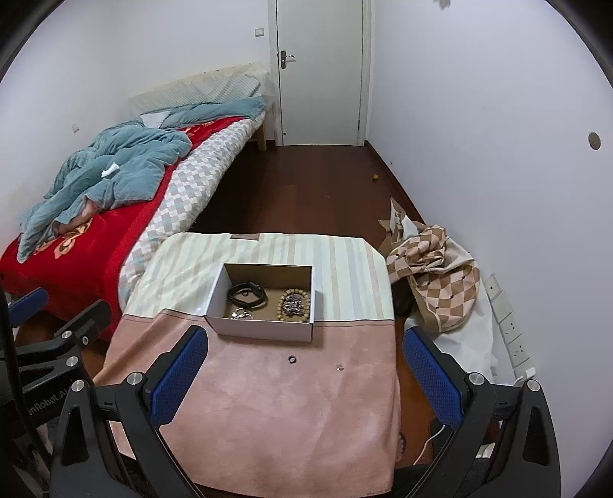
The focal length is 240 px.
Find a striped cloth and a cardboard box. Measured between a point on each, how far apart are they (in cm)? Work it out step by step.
Striped cloth: at (352, 282), depth ≈ 48.8 cm
Cardboard box: at (275, 279), depth ≈ 45.8 cm
Offset in the image plane ≈ 15.7 cm
Depth offset = 48.8 - 45.8 = 3.0 cm
Total distance = √(offset in the image plane² + depth offset²) = √(15.7² + 3.0²) = 16.0 cm
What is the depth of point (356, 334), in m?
0.41
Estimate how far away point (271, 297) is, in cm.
46.4
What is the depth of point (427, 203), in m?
1.17
